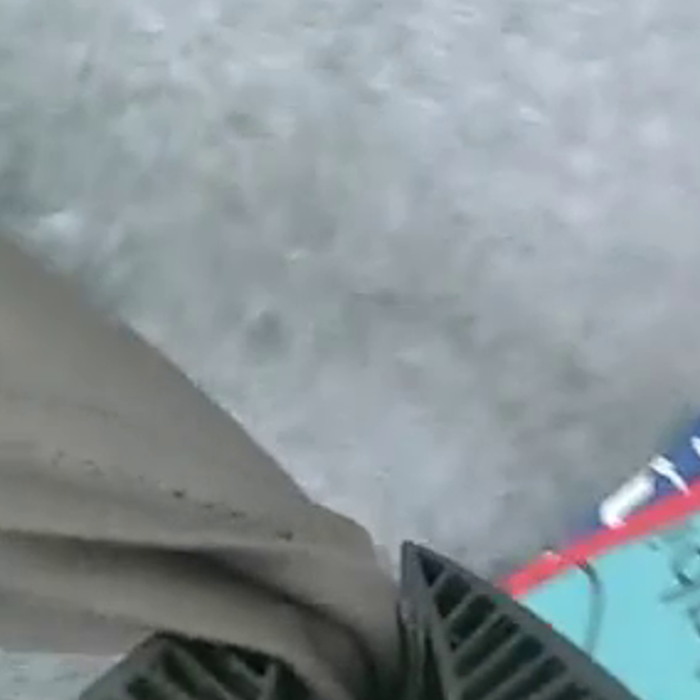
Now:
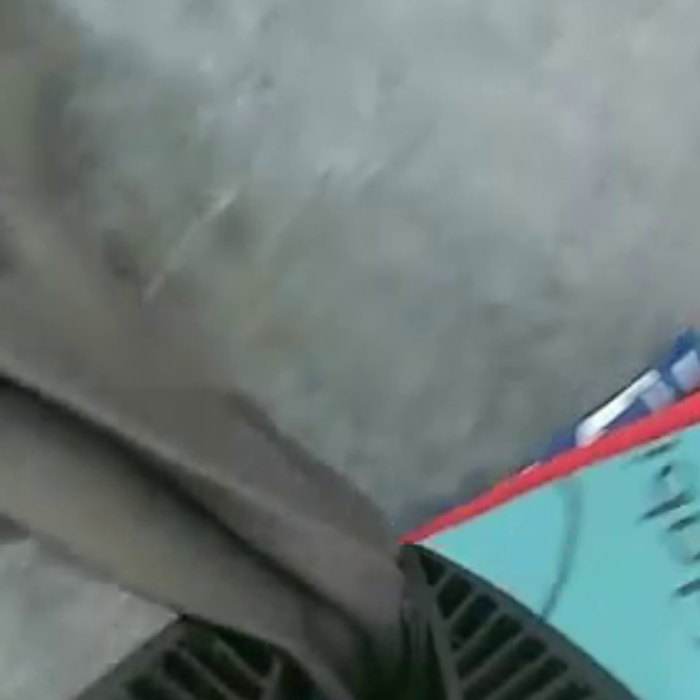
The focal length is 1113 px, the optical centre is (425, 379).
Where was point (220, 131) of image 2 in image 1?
[256, 237]
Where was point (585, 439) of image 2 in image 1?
[603, 524]
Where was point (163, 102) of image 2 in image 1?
[202, 211]
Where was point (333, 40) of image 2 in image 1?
[364, 148]
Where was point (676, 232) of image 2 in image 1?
[695, 323]
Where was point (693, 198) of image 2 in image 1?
out of view
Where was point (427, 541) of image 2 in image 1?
hidden
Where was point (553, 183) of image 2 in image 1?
[575, 278]
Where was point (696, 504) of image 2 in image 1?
out of view
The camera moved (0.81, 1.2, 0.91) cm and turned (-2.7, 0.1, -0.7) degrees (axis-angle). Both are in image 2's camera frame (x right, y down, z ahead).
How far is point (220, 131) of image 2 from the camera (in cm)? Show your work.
Same point in image 1: (256, 237)
Lens distortion: small
With the camera's turn undone = (256, 237) rotated by (2.7, -0.1, 0.7) degrees = (255, 181)
Parallax in y = 181 − 131 = 50 px
Pixels from centre = 181 − 379 = -198 px
Depth = (focal length × move down − pixels from centre × move ahead) ÷ parallax = (1113 × 1.2 − (-198) × 0.91) ÷ 50 = (1335.6 − (-180.18)) ÷ 50 = 1515.78 ÷ 50 = 30.3 cm
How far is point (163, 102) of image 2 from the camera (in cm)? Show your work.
Same point in image 1: (202, 211)
Lens distortion: small
With the camera's turn undone = (202, 211) rotated by (2.7, -0.1, 0.7) degrees = (201, 154)
Parallax in y = 154 − 102 = 52 px
Pixels from centre = 154 − 379 = -225 px
Depth = (focal length × move down − pixels from centre × move ahead) ÷ parallax = (1113 × 1.2 − (-225) × 0.91) ÷ 52 = (1335.6 − (-204.75)) ÷ 52 = 1540.35 ÷ 52 = 29.6 cm
